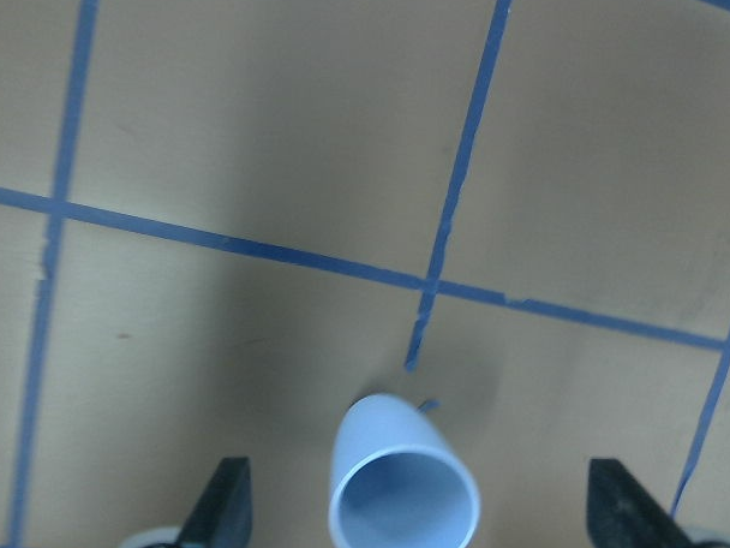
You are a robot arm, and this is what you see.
Need depth of the point at 163,410 from the camera.
Roughly 0.398 m

Need depth of the point at 190,529 from the camera.
Roughly 0.113 m

Need depth of the point at 78,142 from the camera.
Roughly 0.360 m

Need depth of the point at 370,206 from the camera.
Roughly 0.388 m

